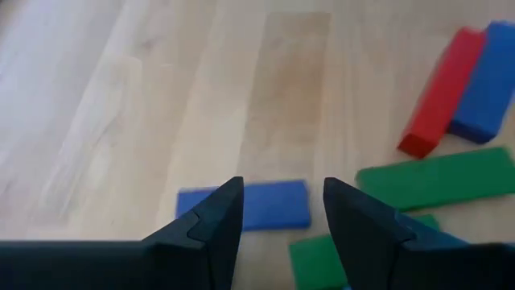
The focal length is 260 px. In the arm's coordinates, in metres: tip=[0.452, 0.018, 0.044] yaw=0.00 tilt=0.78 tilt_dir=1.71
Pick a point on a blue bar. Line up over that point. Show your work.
Blue bar: pixel (270, 206)
Where the gripper would land: (287, 209)
Error right in the image ≈ -0.010 m
Error up in the image ≈ 0.002 m
Image right, in the arm's axes = (cos(yaw), sin(yaw)) = (cos(0.00), sin(0.00)) = (1.000, 0.000)
Image up, in the arm's axes = (-sin(yaw), cos(yaw)) = (0.000, 1.000)
Move = error right × image right + error up × image up = -0.010 × (1.000, 0.000) + 0.002 × (0.000, 1.000) = (-0.010, 0.002) m
Target = tip + move = (0.452, 0.018) + (-0.010, 0.002) = (0.442, 0.020) m
Length of the move = √((-0.010)² + 0.002²) = 0.010 m
Lined up before moving (within 0.02 m)? 0.010 < 0.02, so yes
